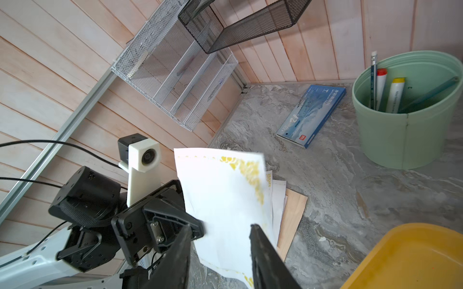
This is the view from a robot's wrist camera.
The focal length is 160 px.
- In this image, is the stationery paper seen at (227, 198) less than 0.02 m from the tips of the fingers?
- No.
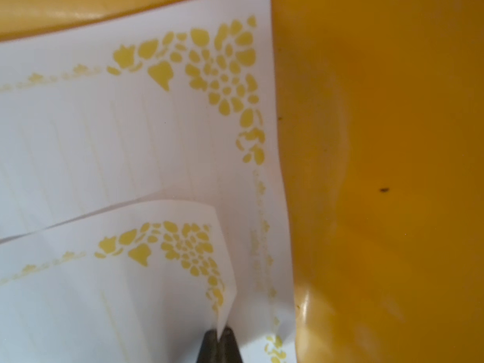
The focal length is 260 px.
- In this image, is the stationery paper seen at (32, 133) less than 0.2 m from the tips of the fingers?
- Yes.
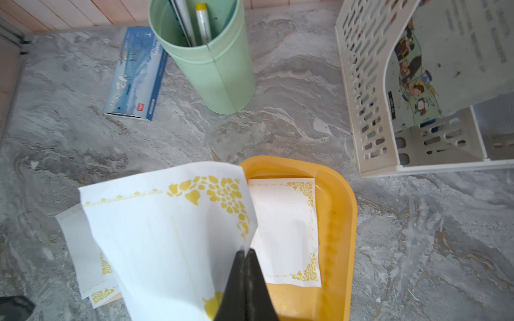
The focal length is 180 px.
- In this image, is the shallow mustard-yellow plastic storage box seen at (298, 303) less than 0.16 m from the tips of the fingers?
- No.
